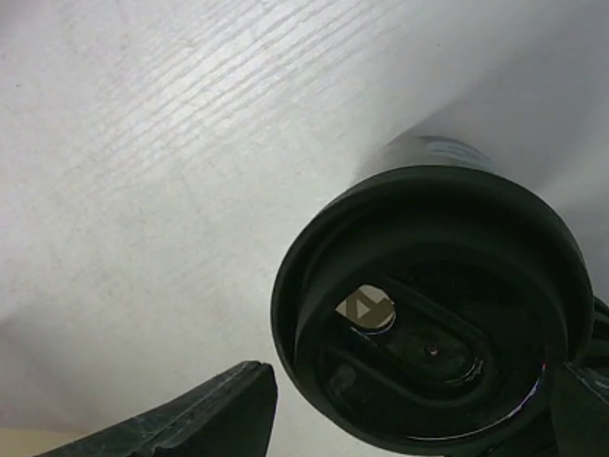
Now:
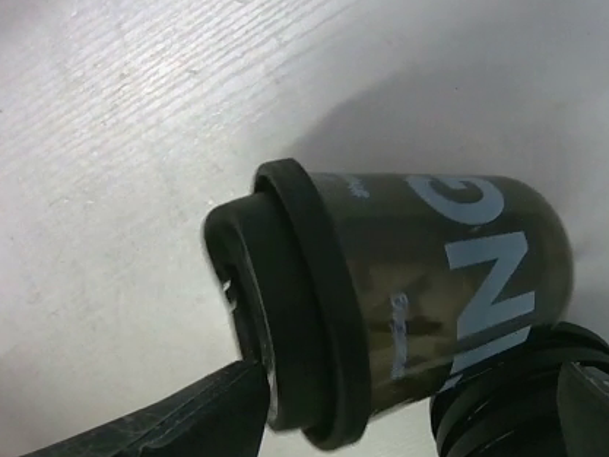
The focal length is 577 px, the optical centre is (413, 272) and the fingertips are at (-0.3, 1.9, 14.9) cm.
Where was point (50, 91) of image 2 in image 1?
[60, 65]
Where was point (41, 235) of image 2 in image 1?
[59, 204]
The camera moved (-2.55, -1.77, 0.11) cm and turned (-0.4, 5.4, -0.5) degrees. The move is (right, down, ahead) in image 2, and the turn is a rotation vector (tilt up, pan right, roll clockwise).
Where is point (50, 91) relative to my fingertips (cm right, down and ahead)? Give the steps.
Match in image 1: (60, 65)
Lens distortion: small
Corrected for the turn = (60, 65) rotated by (0.4, -5.4, 0.5) degrees = (-19, 43)
Disparity in x = -19 - 50 = -69 px
Pixels from centre = -19 - 413 = -432 px
Depth = (focal length * move right - pixels from centre * move ahead) / disparity = (577 * (-2.55) - (-432) * 0.11) / (-69) = (-1471.35 - (-47.52)) / (-69) = -1423.83 / (-69) = 20.6 cm
Right of the camera: about -13.1 cm
Down from the camera: about -6.6 cm
Offset = (right, down, depth) - fingertips = (-13.1, -6.6, 20.6) - (-0.3, 1.9, 14.9) = (-12.8, -8.5, 5.7) cm
If I closed now, would that point be between the fingertips? no
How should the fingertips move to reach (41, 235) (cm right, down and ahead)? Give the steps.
Match in image 1: (59, 204)
Lens distortion: small
Corrected for the turn = (59, 204) rotated by (0.4, -5.4, 0.5) degrees = (-20, 192)
Disparity in x = -20 - 41 = -61 px
Pixels from centre = -20 - 413 = -433 px
Depth = (focal length * move right - pixels from centre * move ahead) / disparity = (577 * (-2.55) - (-433) * 0.11) / (-61) = (-1471.35 - (-47.63)) / (-61) = -1423.72 / (-61) = 23.3 cm
Right of the camera: about -15.2 cm
Down from the camera: about -1.5 cm
Offset = (right, down, depth) - fingertips = (-15.2, -1.5, 23.3) - (-0.3, 1.9, 14.9) = (-14.9, -3.4, 8.4) cm
If I closed now, would that point be between the fingertips? no
